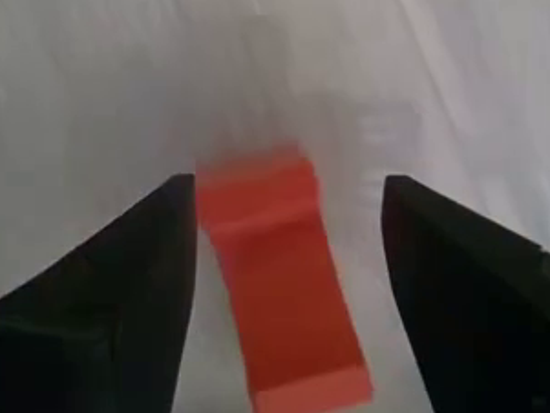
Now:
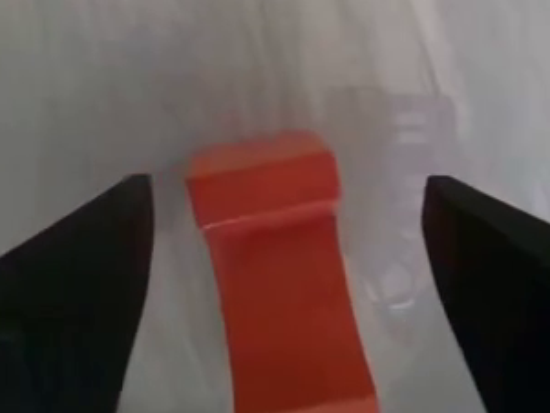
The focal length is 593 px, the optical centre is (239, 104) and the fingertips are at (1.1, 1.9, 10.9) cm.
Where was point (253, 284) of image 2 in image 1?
[254, 276]
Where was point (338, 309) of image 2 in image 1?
[329, 293]
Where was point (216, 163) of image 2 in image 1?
[214, 174]
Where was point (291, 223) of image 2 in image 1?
[282, 223]
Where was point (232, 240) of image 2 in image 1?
[234, 241]
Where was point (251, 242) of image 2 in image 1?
[250, 241]
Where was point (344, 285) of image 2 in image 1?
[334, 274]
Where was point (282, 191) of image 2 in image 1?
[273, 194]
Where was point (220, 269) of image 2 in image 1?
[225, 266]
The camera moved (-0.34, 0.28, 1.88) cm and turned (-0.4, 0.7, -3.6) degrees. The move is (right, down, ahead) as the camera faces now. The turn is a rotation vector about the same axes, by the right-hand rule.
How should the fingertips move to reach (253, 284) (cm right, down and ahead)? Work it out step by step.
Same point in image 1: (254, 276)
Lens distortion: small
Corrected for the turn = (254, 276) rotated by (0.4, -0.7, 3.6) degrees = (236, 272)
Shift in x = 236 - 253 = -17 px
Pixels from centre = 236 - 239 = -3 px
Depth = (focal length × move right - pixels from centre × move ahead) / shift = (593 × (-0.34) - (-3) × 1.88) / (-17) = (-201.62 - (-5.64)) / (-17) = -195.98 / (-17) = 11.5 cm
Right of the camera = (x - centre x) × depth / focal length = (253 - 239) × 11.5 / 593 = 0.3 cm
Down from the camera = (y - centre y) × depth / focal length = (284 - 104) × 11.5 / 593 = 3.5 cm
Offset = (right, down, depth) - fingertips = (0.3, 3.5, 11.5) - (1.1, 1.9, 10.9) = (-0.8, 1.6, 0.6) cm
Is that point where the fingertips would close? maybe
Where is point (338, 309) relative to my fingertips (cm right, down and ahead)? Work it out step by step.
Same point in image 1: (329, 293)
Lens distortion: small
Corrected for the turn = (329, 293) rotated by (0.4, -0.7, 3.6) degrees = (310, 293)
Shift in x = 310 - 338 = -28 px
Pixels from centre = 310 - 239 = 71 px
Depth = (focal length × move right - pixels from centre × move ahead) / shift = (593 × (-0.34) - 71 × 1.88) / (-28) = (-201.62 - 133.48) / (-28) = -335.1 / (-28) = 12.0 cm
Right of the camera = (x - centre x) × depth / focal length = (338 - 239) × 12.0 / 593 = 2.0 cm
Down from the camera = (y - centre y) × depth / focal length = (309 - 104) × 12.0 / 593 = 4.1 cm
Offset = (right, down, depth) - fingertips = (2.0, 4.1, 12.0) - (1.1, 1.9, 10.9) = (0.9, 2.2, 1.1) cm
Is that point where the fingertips would close? no
